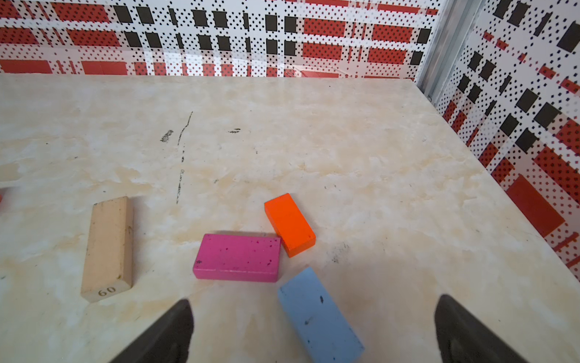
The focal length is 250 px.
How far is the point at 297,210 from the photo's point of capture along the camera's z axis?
0.220 meters

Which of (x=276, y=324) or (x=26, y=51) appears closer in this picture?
(x=276, y=324)

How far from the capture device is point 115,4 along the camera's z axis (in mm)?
376

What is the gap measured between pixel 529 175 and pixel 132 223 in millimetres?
432

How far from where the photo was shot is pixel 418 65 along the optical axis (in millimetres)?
433

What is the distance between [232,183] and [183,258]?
82 millimetres

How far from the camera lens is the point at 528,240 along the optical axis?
217 millimetres

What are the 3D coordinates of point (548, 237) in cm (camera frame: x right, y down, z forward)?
(29.9, 6.0, 26.2)

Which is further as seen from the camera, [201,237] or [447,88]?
[447,88]

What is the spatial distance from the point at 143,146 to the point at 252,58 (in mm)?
240

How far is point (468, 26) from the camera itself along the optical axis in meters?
0.360

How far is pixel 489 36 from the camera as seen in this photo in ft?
1.073

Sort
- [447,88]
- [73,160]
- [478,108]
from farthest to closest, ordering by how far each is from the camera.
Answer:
[447,88]
[478,108]
[73,160]

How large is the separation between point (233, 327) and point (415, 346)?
0.124m

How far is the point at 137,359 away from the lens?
0.076 metres

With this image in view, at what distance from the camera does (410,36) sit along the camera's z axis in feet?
1.328

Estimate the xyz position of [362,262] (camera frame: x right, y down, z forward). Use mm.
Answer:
(61, 62, 201)

